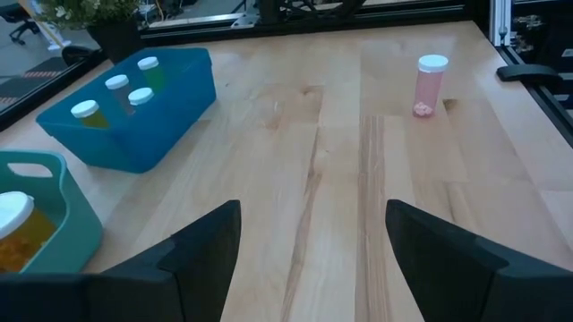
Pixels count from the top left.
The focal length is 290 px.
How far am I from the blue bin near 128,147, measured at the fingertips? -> I estimate 0.250 meters.
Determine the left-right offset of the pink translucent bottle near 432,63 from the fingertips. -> Should be 0.129 meters right.
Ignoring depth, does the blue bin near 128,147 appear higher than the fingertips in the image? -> Yes.
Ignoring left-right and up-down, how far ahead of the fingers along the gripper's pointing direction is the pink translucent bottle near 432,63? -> About 0.200 meters along the axis.
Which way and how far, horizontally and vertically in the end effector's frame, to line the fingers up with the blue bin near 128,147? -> It's 0.171 meters left and 0.027 meters down in the gripper's frame.
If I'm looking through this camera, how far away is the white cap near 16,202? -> 0.205 meters from the camera.
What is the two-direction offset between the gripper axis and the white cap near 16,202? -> Shift 0.205 meters left and 0.041 meters down.
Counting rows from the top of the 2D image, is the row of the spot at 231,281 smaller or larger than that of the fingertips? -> The row number is larger for the spot at 231,281.
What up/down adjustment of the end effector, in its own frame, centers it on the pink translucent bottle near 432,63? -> I'd say 0.052 meters up.
